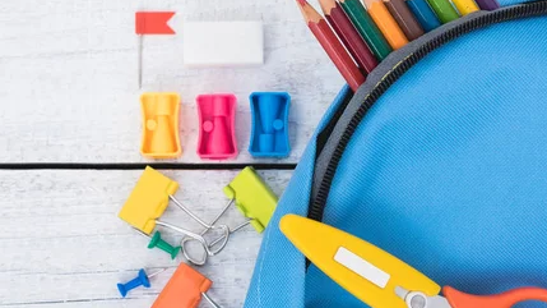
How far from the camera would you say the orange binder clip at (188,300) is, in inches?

Maybe 20.2 in.

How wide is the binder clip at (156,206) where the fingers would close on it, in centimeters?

Close to 2.7 cm.

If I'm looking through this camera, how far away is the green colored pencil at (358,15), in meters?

Its depth is about 0.468 m.

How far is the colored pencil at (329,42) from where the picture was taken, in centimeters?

46.7 cm from the camera.

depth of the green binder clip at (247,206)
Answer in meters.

The green binder clip at (247,206) sits about 0.516 m away.

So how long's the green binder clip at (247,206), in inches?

I'd say 1.9 in.

